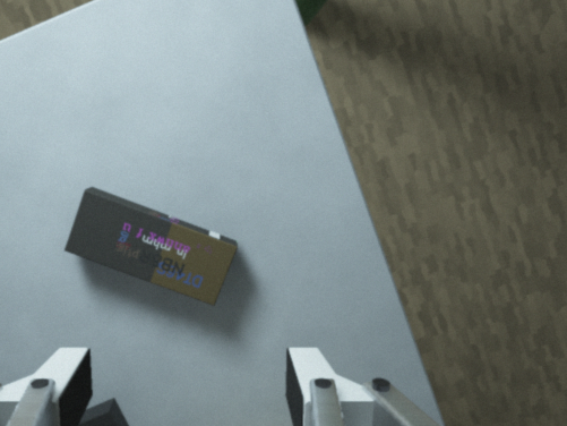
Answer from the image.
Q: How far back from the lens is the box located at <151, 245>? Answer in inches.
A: Roughly 14.2 in from the viewpoint.
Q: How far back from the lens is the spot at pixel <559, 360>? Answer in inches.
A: Roughly 59.4 in from the viewpoint.
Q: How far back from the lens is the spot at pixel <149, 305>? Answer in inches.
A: Roughly 15.4 in from the viewpoint.
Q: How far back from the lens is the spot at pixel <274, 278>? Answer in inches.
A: Roughly 15.8 in from the viewpoint.
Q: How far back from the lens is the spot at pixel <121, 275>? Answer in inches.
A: Roughly 15.2 in from the viewpoint.
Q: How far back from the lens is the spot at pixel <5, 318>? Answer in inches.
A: Roughly 14.9 in from the viewpoint.
